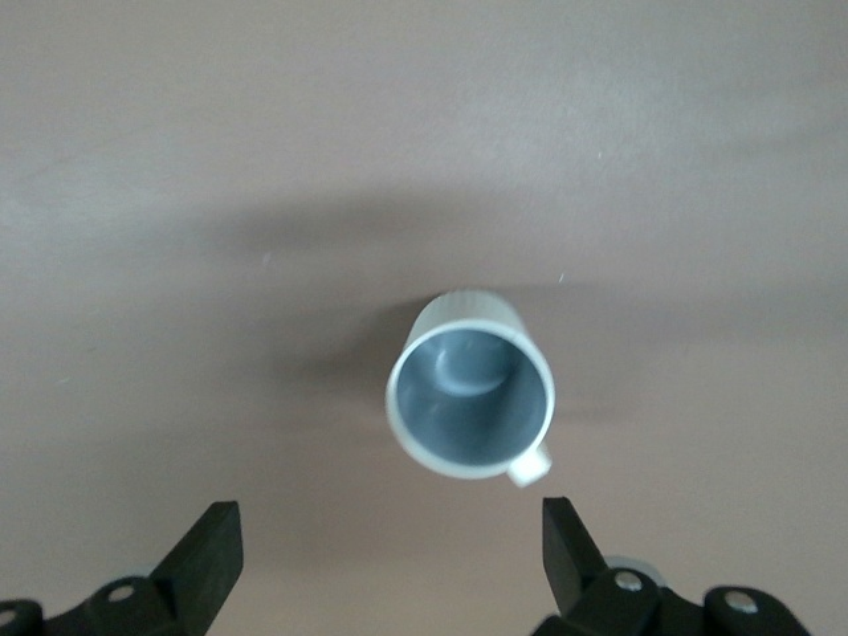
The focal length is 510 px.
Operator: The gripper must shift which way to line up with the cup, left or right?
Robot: right
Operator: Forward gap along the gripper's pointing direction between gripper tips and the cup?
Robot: around 18.4cm
